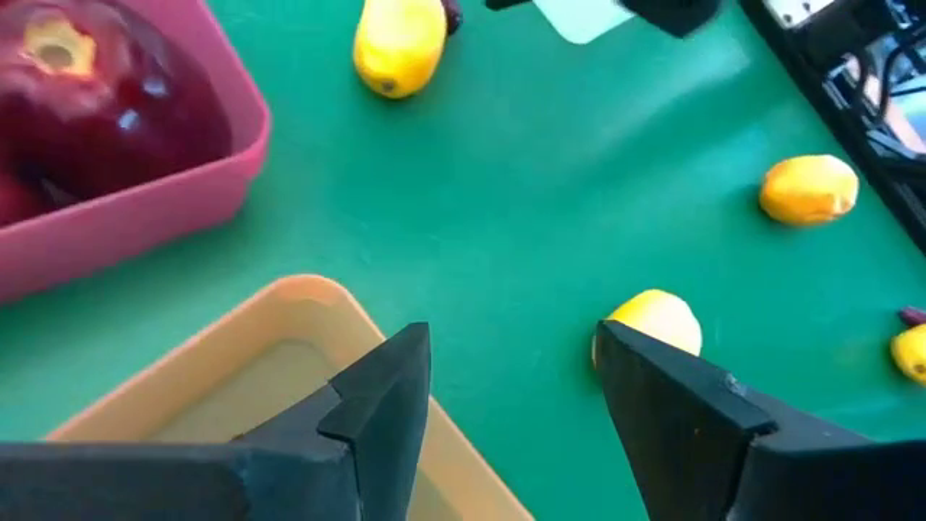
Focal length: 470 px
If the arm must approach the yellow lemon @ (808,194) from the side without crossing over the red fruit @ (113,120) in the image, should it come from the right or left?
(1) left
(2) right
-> (2) right
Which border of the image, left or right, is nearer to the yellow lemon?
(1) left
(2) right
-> (2) right
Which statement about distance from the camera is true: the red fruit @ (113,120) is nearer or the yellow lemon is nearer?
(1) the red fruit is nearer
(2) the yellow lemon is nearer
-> (1) the red fruit is nearer
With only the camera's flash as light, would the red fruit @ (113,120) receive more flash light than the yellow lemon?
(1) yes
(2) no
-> (1) yes
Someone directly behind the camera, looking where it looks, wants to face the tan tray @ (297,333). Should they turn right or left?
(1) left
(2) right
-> (1) left
